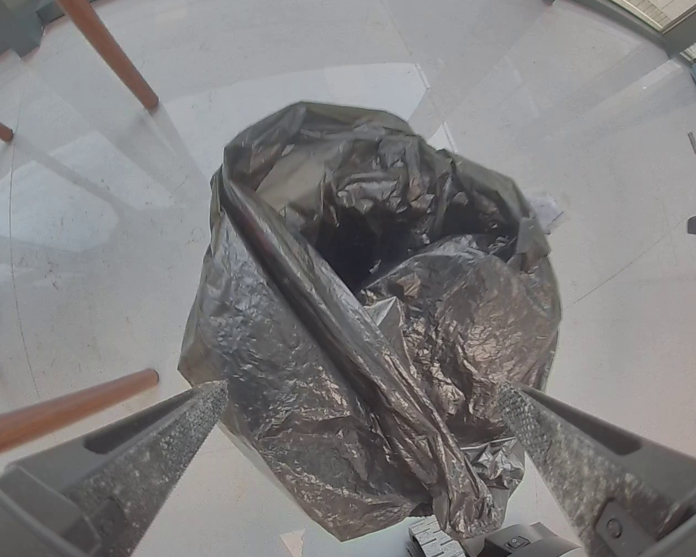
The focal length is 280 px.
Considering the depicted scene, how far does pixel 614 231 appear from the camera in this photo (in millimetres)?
525

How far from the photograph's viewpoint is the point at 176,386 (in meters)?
0.352

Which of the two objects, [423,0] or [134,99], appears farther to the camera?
[423,0]

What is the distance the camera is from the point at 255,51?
1.281 ft

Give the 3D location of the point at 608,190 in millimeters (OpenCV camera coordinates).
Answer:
(649, -202, 530)

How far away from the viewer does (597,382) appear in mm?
495

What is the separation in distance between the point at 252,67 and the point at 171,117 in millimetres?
159

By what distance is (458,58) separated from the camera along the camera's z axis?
46.5 cm

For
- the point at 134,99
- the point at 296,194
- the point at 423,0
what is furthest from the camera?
the point at 423,0

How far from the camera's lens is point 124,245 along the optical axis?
0.344m

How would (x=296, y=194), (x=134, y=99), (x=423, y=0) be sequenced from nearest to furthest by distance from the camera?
(x=296, y=194) < (x=134, y=99) < (x=423, y=0)

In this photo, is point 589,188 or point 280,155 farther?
point 589,188

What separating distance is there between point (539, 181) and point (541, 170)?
3.0 centimetres

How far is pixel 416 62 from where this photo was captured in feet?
1.463

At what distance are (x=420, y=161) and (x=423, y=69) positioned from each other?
0.443 metres

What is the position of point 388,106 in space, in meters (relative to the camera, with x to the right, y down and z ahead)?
(0.069, -0.290, 0.430)

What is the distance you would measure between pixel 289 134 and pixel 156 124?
0.366m

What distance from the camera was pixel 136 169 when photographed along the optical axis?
0.350m

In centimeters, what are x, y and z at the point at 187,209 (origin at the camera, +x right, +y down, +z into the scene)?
(-22.8, -9.3, 36.5)

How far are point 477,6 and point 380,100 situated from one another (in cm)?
47.9

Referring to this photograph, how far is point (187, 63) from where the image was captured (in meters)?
0.368

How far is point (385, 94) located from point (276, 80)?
0.190 m

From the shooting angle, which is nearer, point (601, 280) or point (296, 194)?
point (296, 194)
